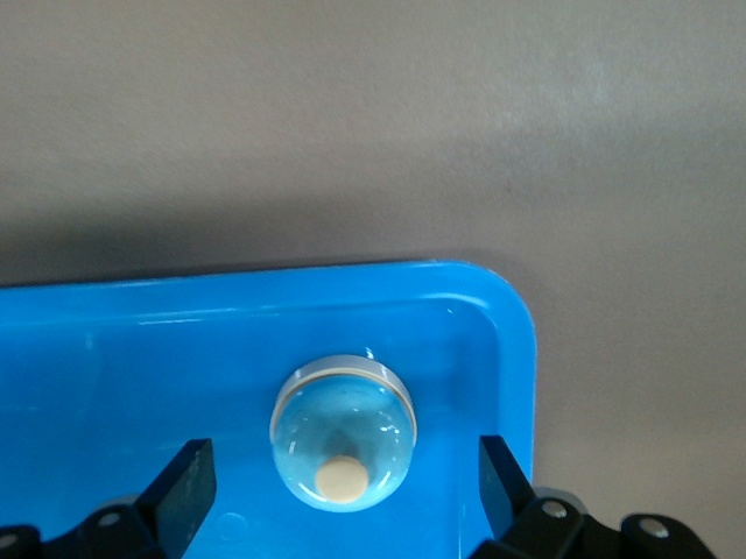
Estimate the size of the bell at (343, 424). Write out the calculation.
Physical span ~ 6.3 cm
Endpoints: (343, 354), (343, 511)
Span in the image = 511 - 354 = 157 px
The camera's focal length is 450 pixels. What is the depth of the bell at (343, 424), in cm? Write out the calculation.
Distance from the camera = focal length * physical span / span in the image = 450 * 6.3 / 157 = 18.1 cm
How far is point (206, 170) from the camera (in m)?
0.184
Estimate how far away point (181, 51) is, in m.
0.173
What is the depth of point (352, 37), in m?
0.174
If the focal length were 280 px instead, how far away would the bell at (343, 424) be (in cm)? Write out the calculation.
Distance from the camera = focal length * physical span / span in the image = 280 * 6.3 / 157 = 11.2 cm
